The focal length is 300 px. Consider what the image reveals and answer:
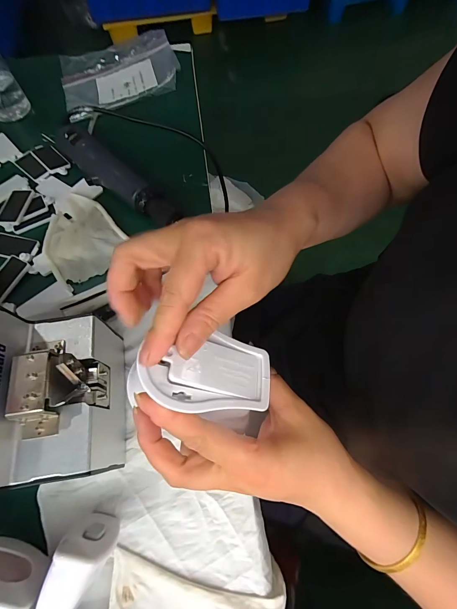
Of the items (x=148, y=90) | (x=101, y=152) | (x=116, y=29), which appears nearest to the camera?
(x=101, y=152)

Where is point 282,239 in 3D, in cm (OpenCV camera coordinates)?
(3.6, -4.4, 20.1)

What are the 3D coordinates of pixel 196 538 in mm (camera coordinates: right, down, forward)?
(-28, 205, 261)

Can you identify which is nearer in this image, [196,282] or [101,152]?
[196,282]

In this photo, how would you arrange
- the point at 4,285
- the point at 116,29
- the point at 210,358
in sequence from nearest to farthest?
the point at 210,358 < the point at 4,285 < the point at 116,29

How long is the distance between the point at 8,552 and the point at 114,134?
0.484 meters

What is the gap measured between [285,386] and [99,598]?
235mm

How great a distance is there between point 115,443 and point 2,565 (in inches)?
4.26

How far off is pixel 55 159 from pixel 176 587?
20.92 inches

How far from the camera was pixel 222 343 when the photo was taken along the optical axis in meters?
0.211

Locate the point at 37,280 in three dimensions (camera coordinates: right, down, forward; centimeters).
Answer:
(-23.4, -2.9, 36.6)

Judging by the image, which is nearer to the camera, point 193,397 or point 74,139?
point 193,397

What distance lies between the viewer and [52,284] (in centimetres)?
36.0

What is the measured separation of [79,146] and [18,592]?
0.464m

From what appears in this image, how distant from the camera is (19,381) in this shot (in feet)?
0.713

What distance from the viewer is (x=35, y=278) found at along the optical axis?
0.366m

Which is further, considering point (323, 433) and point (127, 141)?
point (127, 141)

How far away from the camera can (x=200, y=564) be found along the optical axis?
0.833ft

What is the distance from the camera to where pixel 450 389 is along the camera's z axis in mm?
172

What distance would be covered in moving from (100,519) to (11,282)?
28.0cm

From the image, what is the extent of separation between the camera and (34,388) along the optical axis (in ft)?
0.704

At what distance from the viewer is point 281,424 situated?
207 millimetres

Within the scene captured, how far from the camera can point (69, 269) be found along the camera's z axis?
14.50 inches
